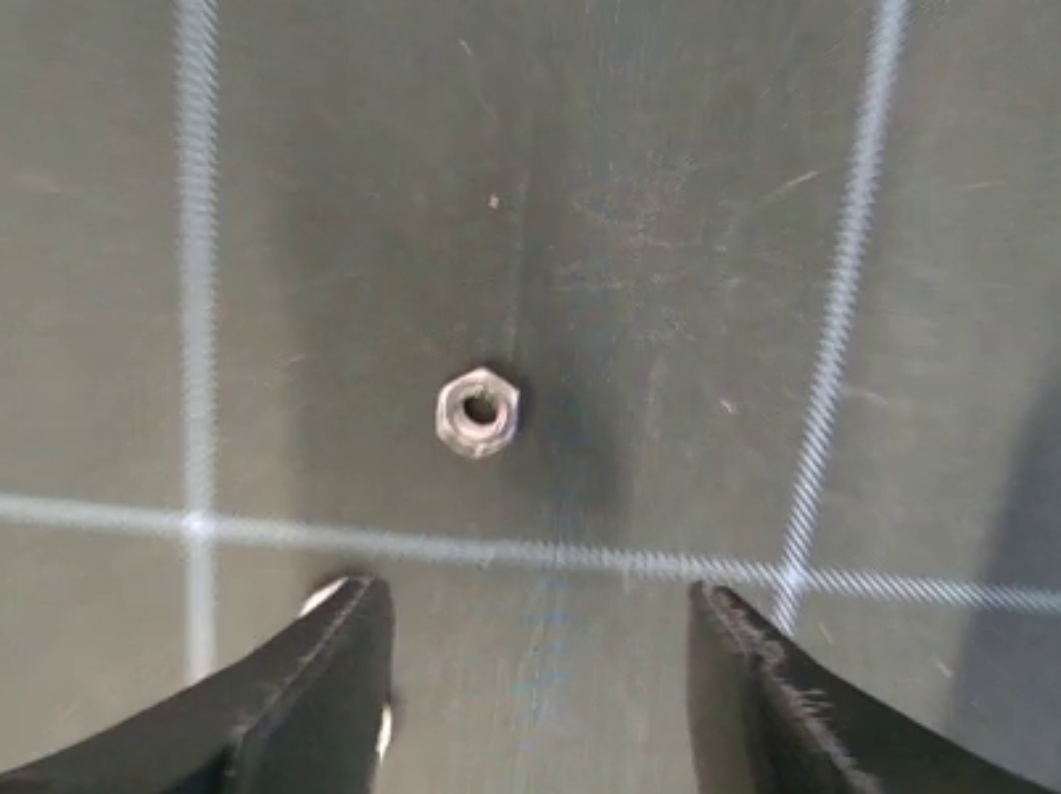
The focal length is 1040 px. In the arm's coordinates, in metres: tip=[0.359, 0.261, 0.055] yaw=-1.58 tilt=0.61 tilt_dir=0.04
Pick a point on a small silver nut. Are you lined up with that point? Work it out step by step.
Small silver nut: at (476, 402)
Where the gripper would land if lowered vertically: (545, 531)
Offset right in the picture ~ -0.011 m
Offset up in the picture ~ 0.024 m
Picture right, in the arm's axes = (cos(yaw), sin(yaw)) = (cos(-1.58), sin(-1.58)) = (-0.009, -1.000)
Picture up, in the arm's axes = (-sin(yaw), cos(yaw)) = (1.000, -0.009)
Move = offset right * picture right + offset up * picture up = -0.011 * (-0.009, -1.000) + 0.024 * (1.000, -0.009) = (0.024, 0.011) m
Goal = tip + move = (0.359, 0.261) + (0.024, 0.011) = (0.383, 0.272) m
Distance to move = sqrt(0.024**2 + 0.011**2) = 0.026 m
Lined up (within 0.02 m)? 0.026 >= 0.02, so no
